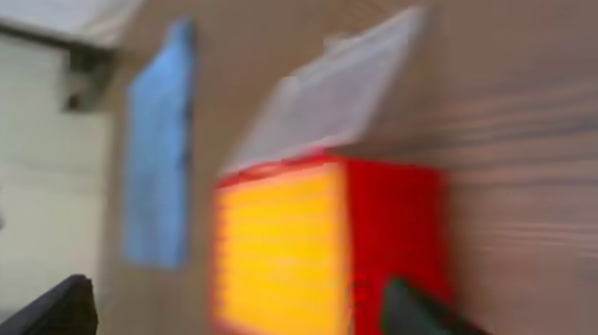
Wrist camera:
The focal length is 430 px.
- the box at <325, 264> horizontal offset from tool tip: right 3 centimetres
- fingertip plane to the box at <325, 264>: 6 centimetres
